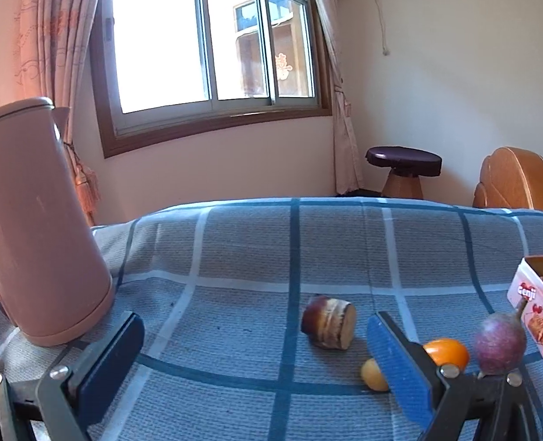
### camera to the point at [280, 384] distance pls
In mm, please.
162 millimeters or so.

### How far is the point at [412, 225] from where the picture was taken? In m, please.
About 0.271 meters.

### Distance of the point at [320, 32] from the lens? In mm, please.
Roughly 1817 millimeters.

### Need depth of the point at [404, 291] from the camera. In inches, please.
The depth is 9.3 inches.

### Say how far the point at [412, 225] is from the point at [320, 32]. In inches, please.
Just about 87.4 inches.

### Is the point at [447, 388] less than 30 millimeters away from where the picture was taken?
No.

